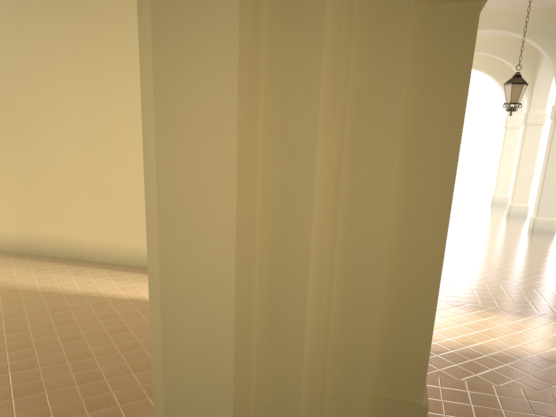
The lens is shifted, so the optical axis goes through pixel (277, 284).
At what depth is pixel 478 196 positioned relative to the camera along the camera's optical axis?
1040 inches

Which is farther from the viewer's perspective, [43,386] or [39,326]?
[39,326]

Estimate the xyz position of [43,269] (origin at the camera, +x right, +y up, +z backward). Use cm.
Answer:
(-454, 29, -922)

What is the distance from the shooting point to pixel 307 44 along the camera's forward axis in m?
2.01

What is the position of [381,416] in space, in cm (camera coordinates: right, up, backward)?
(94, -119, -428)

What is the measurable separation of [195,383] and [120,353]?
3.99 metres

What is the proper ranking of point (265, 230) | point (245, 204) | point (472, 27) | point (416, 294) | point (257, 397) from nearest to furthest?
point (245, 204) < point (265, 230) < point (257, 397) < point (472, 27) < point (416, 294)

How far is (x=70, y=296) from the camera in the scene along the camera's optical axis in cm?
778

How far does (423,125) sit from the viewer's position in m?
3.59

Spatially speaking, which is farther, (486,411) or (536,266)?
(536,266)

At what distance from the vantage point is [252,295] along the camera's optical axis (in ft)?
7.54

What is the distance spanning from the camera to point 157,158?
1.94 meters

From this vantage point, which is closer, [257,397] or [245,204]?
[245,204]

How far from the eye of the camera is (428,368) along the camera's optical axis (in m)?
5.80

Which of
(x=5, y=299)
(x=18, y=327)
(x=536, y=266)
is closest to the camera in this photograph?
(x=18, y=327)

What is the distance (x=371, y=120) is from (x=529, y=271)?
947 centimetres

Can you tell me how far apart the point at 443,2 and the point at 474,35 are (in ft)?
1.03

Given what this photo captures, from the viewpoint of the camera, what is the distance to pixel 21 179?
32.2 ft

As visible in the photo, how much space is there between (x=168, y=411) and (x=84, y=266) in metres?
8.08

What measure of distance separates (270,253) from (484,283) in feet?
27.6

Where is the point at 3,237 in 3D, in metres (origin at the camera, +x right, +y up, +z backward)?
(-5.96, 1.03, -10.32)

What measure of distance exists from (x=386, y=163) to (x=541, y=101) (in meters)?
19.1

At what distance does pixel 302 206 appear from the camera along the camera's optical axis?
2.20 meters
